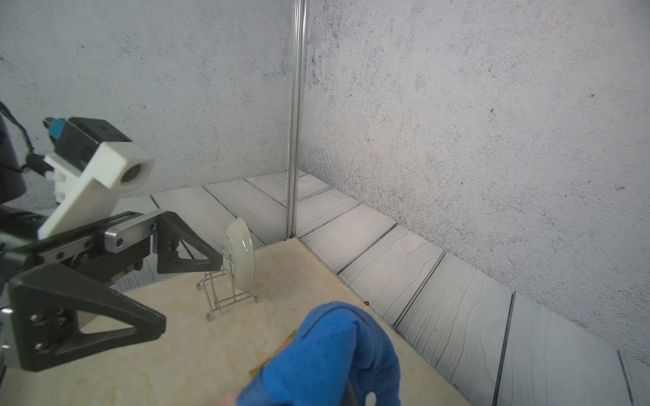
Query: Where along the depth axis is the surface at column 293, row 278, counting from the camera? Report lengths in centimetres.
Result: 68.1 centimetres
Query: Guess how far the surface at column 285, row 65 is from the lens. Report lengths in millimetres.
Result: 646 millimetres
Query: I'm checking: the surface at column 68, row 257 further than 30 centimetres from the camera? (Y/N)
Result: N
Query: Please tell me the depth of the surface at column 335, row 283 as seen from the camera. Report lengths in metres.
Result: 0.680 metres
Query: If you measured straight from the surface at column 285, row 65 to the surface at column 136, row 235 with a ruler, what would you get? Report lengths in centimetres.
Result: 61.0 centimetres
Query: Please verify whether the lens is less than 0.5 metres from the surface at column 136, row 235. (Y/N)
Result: Y
